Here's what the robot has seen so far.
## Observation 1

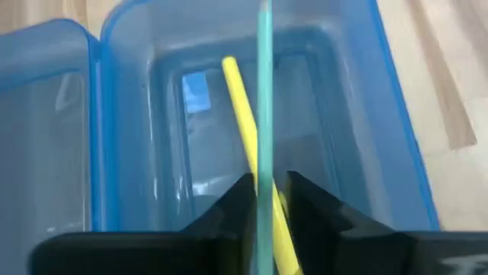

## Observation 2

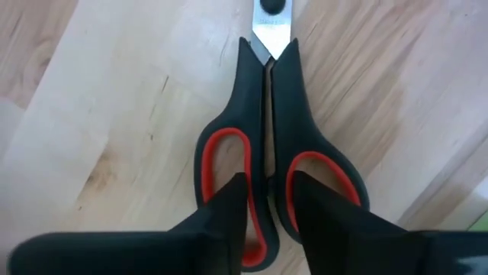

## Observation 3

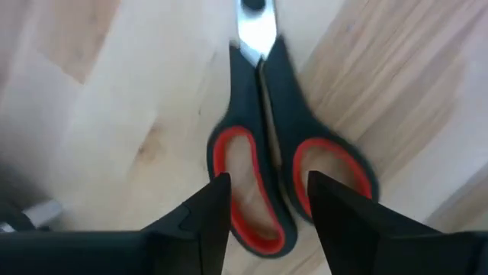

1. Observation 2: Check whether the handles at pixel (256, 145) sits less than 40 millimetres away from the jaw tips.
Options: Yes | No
Yes
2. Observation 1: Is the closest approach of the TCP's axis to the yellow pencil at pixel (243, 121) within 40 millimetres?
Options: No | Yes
Yes
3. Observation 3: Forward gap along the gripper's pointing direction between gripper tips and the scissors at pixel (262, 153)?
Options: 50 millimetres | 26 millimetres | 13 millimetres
13 millimetres
